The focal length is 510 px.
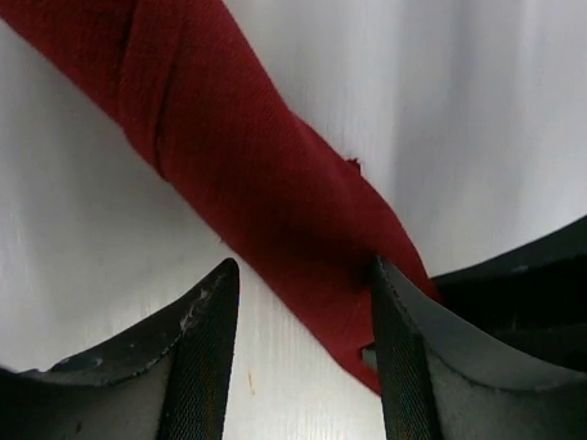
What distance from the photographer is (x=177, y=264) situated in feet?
0.511

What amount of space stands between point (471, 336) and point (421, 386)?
0.049 ft

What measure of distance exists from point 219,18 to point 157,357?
8.3cm

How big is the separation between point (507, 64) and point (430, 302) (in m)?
0.152

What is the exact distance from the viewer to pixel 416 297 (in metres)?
0.113

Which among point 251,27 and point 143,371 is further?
point 251,27

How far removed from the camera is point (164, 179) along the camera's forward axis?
5.44 inches

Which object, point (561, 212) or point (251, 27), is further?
point (561, 212)

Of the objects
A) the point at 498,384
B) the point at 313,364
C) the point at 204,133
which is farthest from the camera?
the point at 313,364

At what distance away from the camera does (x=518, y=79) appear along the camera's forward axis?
22.1 cm

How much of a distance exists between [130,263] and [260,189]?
4.6cm

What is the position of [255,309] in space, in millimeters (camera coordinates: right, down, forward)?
(-13, 30, 174)

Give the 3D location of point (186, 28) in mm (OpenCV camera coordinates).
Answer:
(-25, -45, 118)

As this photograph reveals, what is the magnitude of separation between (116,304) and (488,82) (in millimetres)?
171

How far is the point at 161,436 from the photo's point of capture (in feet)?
0.250

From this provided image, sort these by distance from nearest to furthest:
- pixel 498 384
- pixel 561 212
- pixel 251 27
pixel 498 384 → pixel 251 27 → pixel 561 212

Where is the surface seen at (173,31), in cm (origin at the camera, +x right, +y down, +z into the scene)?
(-2.8, -4.4, 11.7)

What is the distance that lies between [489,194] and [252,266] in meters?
0.129

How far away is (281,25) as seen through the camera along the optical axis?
0.157 metres

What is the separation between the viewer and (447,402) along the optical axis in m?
0.067

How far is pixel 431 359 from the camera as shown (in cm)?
7.9

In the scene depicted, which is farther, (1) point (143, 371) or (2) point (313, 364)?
(2) point (313, 364)

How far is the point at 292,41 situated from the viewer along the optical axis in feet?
0.527
